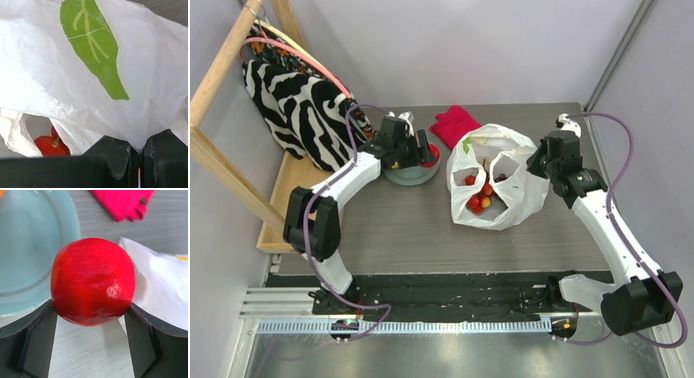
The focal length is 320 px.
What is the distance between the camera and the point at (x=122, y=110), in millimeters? Approx. 109 millimetres.
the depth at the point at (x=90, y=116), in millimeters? Approx. 106 millimetres.
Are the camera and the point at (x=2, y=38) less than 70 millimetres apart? No.
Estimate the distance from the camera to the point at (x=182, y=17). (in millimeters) Approx. 345 millimetres.
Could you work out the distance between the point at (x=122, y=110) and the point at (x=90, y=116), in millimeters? Approx. 11 millimetres.
